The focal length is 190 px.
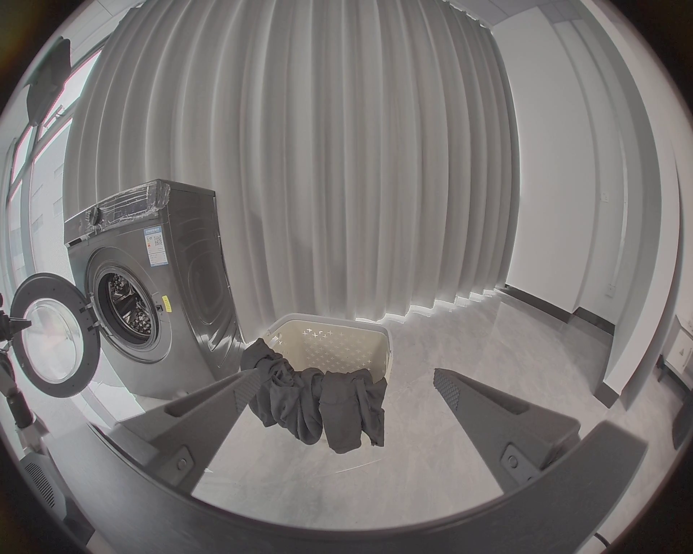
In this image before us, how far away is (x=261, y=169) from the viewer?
2.360 ft

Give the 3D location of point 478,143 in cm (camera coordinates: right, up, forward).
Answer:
(92.0, 94.3, 97.2)

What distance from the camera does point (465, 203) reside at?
1085 millimetres

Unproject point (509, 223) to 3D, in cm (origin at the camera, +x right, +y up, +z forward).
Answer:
(145.7, 48.4, 131.7)

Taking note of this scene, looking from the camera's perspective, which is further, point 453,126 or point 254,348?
point 453,126

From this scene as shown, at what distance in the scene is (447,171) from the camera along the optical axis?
962mm

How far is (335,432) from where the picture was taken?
32.1 centimetres

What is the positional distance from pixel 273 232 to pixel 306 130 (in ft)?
1.686

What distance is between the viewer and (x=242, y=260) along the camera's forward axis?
87.3cm

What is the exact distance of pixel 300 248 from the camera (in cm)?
94.1

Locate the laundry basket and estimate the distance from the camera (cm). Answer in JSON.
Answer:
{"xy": [328, 324], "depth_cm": 62.6}

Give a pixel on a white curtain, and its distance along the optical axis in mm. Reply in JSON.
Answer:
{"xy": [324, 144], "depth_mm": 797}

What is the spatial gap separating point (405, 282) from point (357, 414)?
0.927m

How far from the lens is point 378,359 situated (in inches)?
23.02

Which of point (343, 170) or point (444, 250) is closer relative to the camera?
point (343, 170)

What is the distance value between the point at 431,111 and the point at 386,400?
5.076 feet

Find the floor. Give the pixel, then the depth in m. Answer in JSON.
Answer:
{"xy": [470, 340], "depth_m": 0.959}

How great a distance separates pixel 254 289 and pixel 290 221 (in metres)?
0.412

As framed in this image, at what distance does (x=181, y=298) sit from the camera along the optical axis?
0.439m
